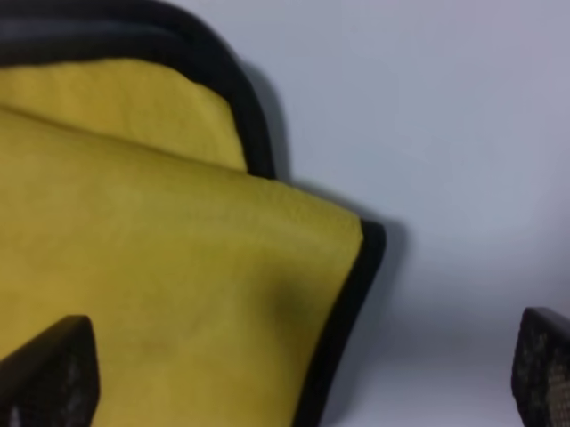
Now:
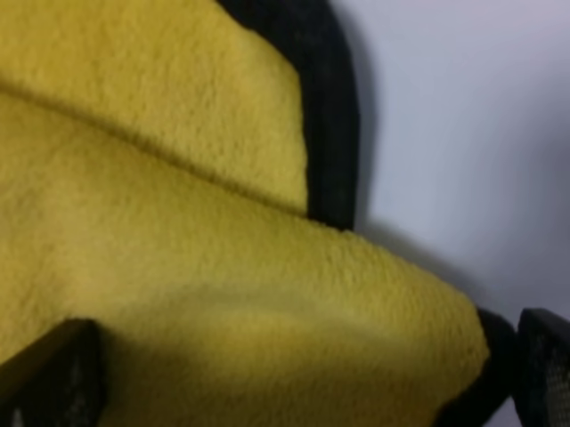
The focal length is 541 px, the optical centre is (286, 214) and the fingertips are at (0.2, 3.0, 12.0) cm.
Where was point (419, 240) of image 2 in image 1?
[333, 188]
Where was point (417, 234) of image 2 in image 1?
[330, 185]
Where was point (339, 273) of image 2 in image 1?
[269, 198]
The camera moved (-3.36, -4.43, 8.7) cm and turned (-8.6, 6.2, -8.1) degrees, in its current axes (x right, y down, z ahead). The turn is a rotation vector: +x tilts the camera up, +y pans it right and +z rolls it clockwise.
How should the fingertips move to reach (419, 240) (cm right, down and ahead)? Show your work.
In image 1: (333, 188)
Lens distortion: small
Corrected for the turn = (333, 188) rotated by (8.6, -6.2, 8.1) degrees = (284, 109)
Shift in x = 284 - 419 = -135 px
Pixels from centre = 284 - 286 = -2 px
Depth = (focal length · move right - pixels from centre · move ahead) / shift = (541 · (-3.36) - (-2) · 8.7) / (-135) = (-1817.76 - (-17.4)) / (-135) = -1800.36 / (-135) = 13.3 cm
Right of the camera = (x - centre x) · depth / focal length = (419 - 286) · 13.3 / 541 = 3.3 cm
Down from the camera = (y - centre y) · depth / focal length = (240 - 214) · 13.3 / 541 = 0.6 cm
Offset = (right, down, depth) - fingertips = (3.3, 0.6, 13.3) - (0.2, 3.0, 12.0) = (3.1, -2.4, 1.3) cm
Between the fingers? no
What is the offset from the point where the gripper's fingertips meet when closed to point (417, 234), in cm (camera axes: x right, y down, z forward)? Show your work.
In image 1: (330, 185)
Lens distortion: small
Corrected for the turn = (330, 185) rotated by (8.6, -6.2, 8.1) degrees = (281, 105)
Shift in x = 281 - 417 = -136 px
Pixels from centre = 281 - 286 = -5 px
Depth = (focal length · move right - pixels from centre · move ahead) / shift = (541 · (-3.36) - (-5) · 8.7) / (-136) = (-1817.76 - (-43.5)) / (-136) = -1774.26 / (-136) = 13.0 cm
Right of the camera = (x - centre x) · depth / focal length = (417 - 286) · 13.0 / 541 = 3.1 cm
Down from the camera = (y - centre y) · depth / focal length = (234 - 214) · 13.0 / 541 = 0.5 cm
Offset = (right, down, depth) - fingertips = (3.1, 0.5, 13.0) - (0.2, 3.0, 12.0) = (2.9, -2.5, 1.0) cm
Between the fingers? no
